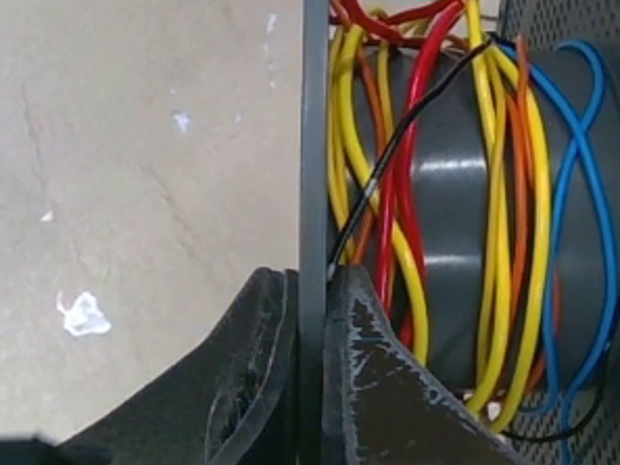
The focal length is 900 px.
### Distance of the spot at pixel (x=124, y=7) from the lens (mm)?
Estimated at 361 mm.

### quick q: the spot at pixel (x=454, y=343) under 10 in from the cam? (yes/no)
yes

